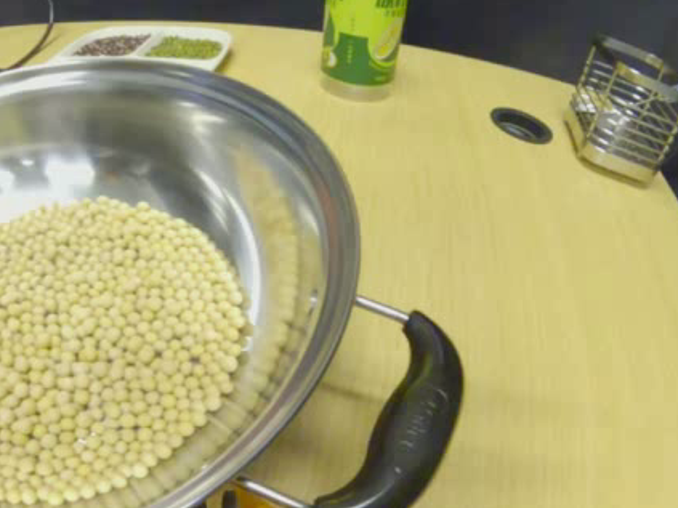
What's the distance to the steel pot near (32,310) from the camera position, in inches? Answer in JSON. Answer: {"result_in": 7.2}
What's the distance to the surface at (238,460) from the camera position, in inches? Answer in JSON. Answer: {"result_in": 4.1}
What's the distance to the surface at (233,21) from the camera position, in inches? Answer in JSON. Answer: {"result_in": 24.7}
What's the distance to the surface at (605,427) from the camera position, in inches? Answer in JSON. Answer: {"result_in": 8.1}
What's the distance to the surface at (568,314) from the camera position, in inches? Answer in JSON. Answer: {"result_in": 10.0}
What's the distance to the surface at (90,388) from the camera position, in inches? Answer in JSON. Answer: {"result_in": 6.5}
